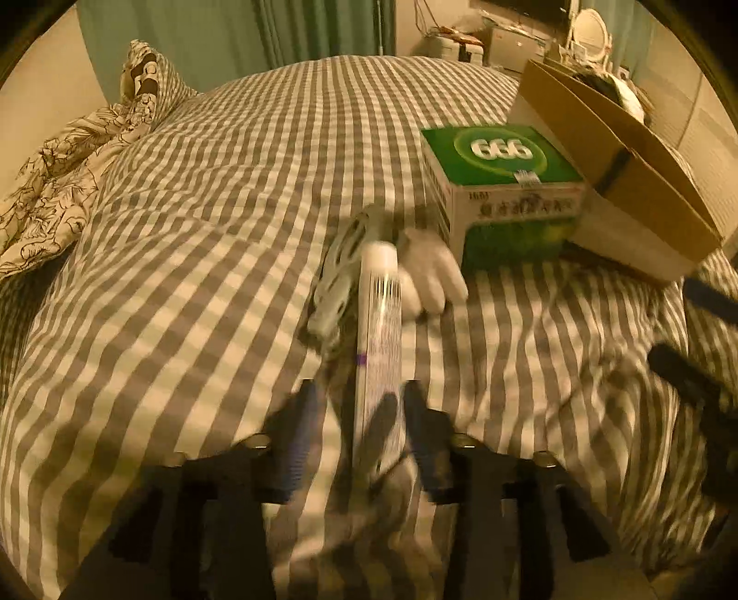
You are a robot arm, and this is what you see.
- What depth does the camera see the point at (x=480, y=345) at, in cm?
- 16.1 centimetres
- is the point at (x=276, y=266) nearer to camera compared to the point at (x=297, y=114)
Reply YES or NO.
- YES
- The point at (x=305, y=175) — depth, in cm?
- 24.5 centimetres
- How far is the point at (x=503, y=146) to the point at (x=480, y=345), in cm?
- 12.7 centimetres
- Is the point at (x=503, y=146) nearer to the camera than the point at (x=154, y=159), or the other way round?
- the point at (x=503, y=146)
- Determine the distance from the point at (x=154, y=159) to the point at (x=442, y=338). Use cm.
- 35.8 centimetres
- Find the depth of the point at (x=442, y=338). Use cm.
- 17.1 centimetres
